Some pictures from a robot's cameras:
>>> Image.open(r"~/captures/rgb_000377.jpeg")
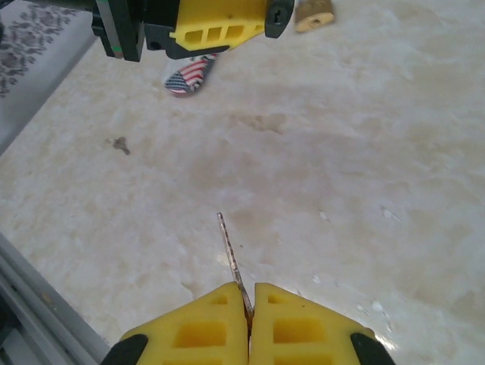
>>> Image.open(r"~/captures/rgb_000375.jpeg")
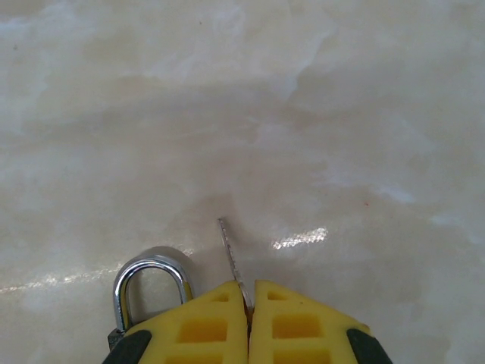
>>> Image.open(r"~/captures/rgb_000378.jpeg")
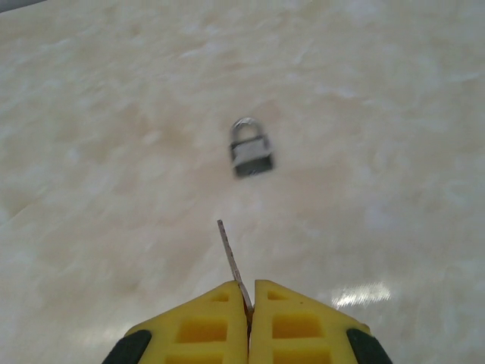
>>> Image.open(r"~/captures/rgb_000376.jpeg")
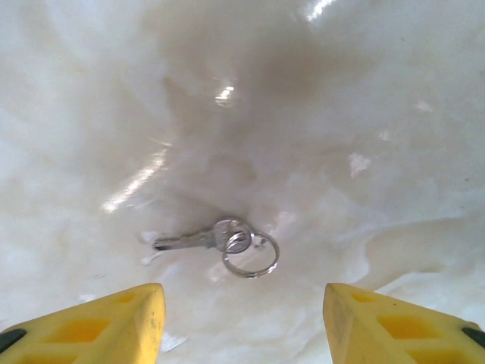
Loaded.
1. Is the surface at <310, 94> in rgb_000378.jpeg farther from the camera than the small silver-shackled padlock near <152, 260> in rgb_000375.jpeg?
yep
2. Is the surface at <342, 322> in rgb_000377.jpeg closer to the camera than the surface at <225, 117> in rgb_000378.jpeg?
yep
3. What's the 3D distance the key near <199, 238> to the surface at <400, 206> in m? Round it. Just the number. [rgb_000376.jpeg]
0.08
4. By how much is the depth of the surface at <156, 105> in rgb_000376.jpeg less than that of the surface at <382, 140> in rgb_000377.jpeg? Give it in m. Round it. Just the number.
0.18
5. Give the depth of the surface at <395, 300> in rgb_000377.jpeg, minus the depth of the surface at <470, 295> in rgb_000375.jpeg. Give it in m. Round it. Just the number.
0.11
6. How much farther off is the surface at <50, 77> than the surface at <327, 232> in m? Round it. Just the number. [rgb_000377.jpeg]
0.43
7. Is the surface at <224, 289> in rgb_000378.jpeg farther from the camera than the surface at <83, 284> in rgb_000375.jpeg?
nope
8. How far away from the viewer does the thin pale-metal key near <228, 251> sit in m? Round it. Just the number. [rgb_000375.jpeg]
0.10
